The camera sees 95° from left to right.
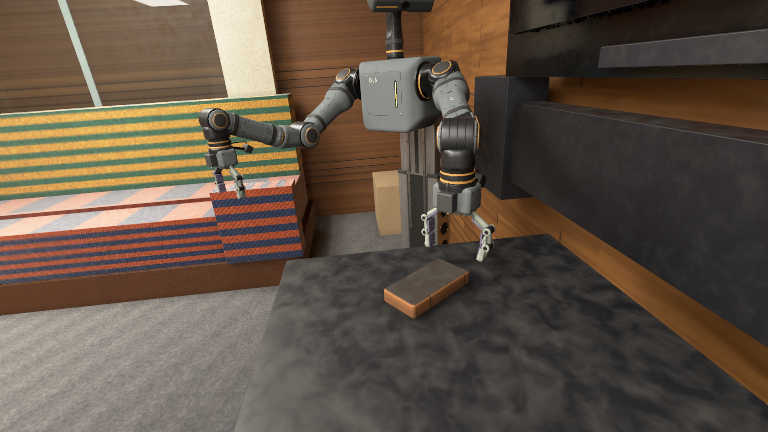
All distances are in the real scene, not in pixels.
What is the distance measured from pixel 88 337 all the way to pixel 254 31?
2.42m

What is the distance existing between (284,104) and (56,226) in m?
1.74

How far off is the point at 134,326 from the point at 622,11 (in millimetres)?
2694

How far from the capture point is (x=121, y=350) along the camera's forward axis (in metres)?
1.97

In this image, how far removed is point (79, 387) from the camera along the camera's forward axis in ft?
5.72

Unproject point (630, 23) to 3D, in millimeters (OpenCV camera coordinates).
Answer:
(461, -360, 664)

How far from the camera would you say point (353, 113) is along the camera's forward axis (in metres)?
3.33

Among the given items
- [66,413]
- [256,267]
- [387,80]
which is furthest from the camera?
[256,267]

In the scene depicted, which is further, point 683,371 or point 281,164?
point 281,164

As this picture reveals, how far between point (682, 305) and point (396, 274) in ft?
2.19

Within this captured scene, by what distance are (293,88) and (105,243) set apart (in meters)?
1.88

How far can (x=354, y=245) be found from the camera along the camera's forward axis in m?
3.00

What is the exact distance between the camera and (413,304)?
0.61 m

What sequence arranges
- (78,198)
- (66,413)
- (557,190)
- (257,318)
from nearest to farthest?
(557,190) → (66,413) → (257,318) → (78,198)

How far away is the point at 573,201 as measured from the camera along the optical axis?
0.91 metres

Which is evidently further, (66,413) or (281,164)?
(281,164)

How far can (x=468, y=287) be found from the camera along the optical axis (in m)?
0.69

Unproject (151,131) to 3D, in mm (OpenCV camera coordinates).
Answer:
(-1882, -684, 2872)

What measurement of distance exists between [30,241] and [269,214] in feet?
4.89

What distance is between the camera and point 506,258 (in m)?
0.79

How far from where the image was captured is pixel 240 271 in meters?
2.42

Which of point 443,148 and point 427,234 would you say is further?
point 427,234

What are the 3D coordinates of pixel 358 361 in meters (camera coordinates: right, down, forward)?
(-0.038, 0.219, 0.533)
